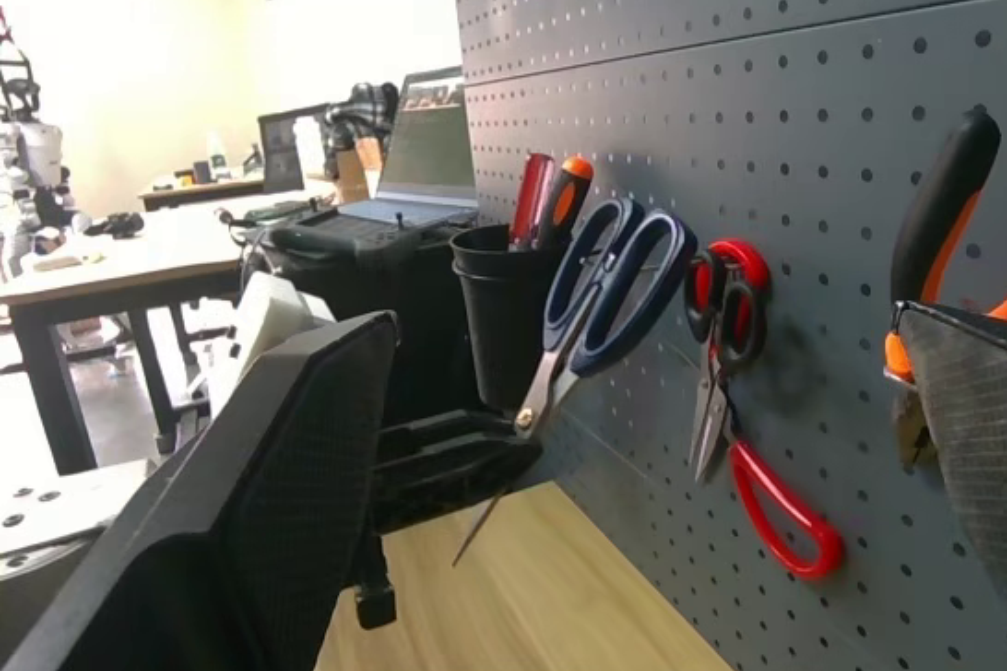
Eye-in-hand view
In the real scene, the red handle at 751,472 and the pegboard at 793,137 are separated by 175 millimeters, point to point.
